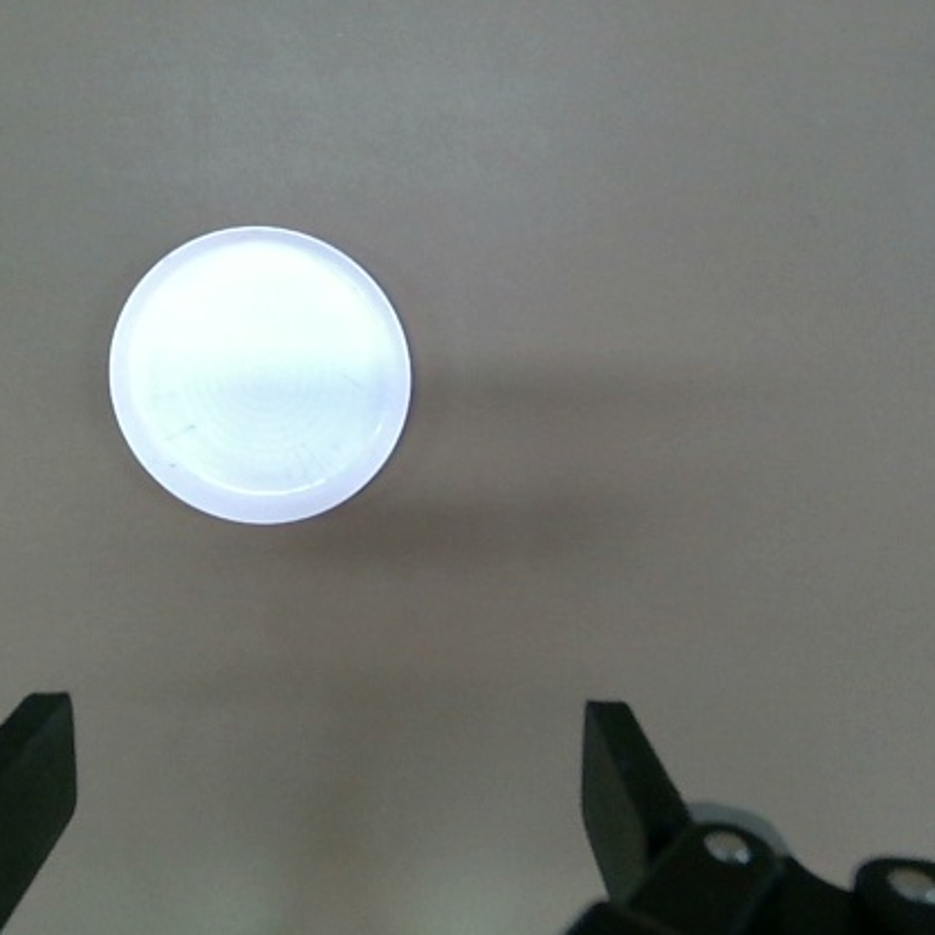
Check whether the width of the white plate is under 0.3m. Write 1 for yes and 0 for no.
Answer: 1
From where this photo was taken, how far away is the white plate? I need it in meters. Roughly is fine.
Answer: It's roughly 0.55m from the lens.
